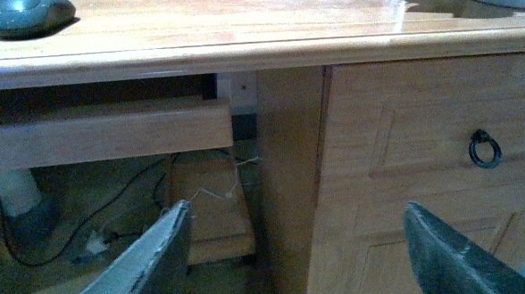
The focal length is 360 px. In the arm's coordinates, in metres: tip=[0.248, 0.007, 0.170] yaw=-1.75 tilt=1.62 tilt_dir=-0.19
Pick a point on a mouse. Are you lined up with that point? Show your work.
Mouse: pixel (28, 13)
Going straight down, the gripper lands at: (292, 266)
Gap right in the picture ≈ -0.217 m
Gap up in the picture ≈ 0.248 m
Picture right, in the arm's axes = (cos(yaw), sin(yaw)) = (cos(-1.75), sin(-1.75)) = (-0.178, -0.984)
Picture up, in the arm's axes = (-sin(yaw), cos(yaw)) = (0.984, -0.178)
Move = gap right × picture right + gap up × picture up = -0.217 × (-0.178, -0.984) + 0.248 × (0.984, -0.178) = (0.283, 0.169) m
New position = tip + move = (0.248, 0.007) + (0.283, 0.169) = (0.531, 0.176) m
Length of the move = √(0.283² + 0.169²) = 0.330 m
Lined up (within 0.02 m)? 0.330 ≥ 0.02, so no
